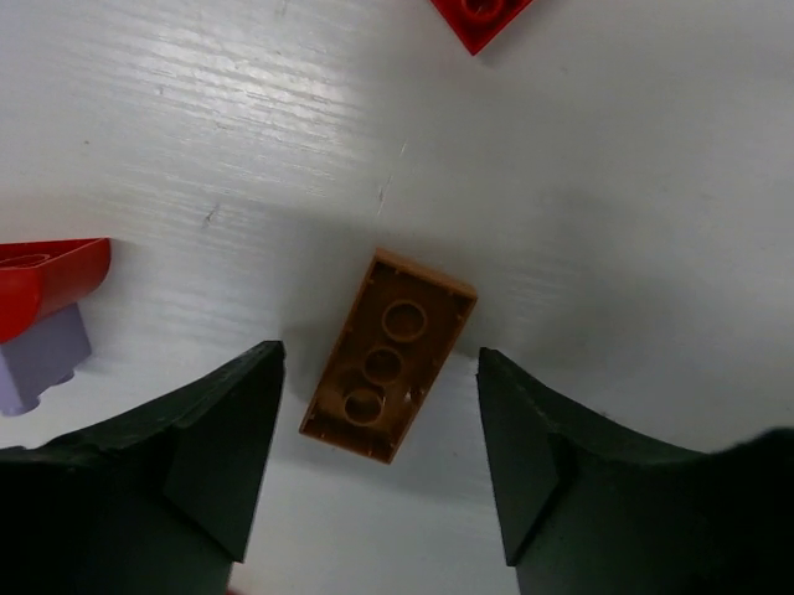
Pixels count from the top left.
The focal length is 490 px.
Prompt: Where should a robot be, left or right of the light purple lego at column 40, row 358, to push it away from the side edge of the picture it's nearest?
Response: Left

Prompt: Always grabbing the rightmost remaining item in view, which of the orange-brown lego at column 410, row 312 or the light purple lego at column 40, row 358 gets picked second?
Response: The light purple lego

